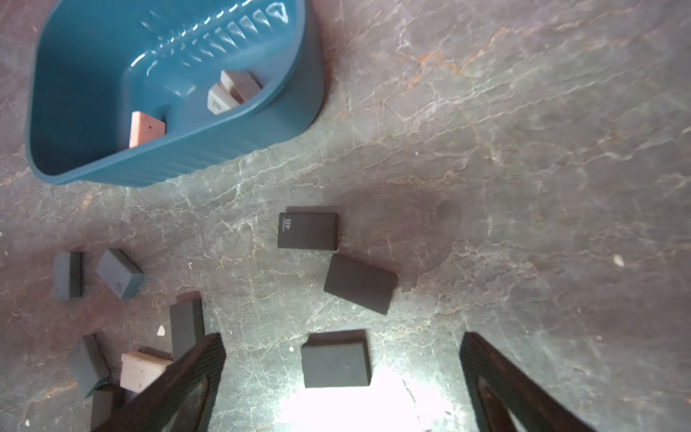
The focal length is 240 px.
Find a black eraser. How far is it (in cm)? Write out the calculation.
Position in the image: (334, 360)
Endpoints: (302, 365), (369, 361)
Apparent size = sqrt((369 - 302)^2 + (365 - 361)^2) = 67 px
True size: about 4.6 cm
Distance from the camera = focal length * true size / apparent size = 240 * 4.6 / 67 = 16.5 cm
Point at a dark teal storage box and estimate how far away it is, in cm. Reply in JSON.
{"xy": [128, 56], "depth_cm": 25.0}
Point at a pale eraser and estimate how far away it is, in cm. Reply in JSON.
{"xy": [147, 129], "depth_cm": 22.0}
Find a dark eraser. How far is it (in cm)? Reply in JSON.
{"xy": [306, 230], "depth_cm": 17.6}
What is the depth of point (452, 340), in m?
0.15
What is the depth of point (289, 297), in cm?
18.3
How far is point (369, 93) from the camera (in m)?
0.18
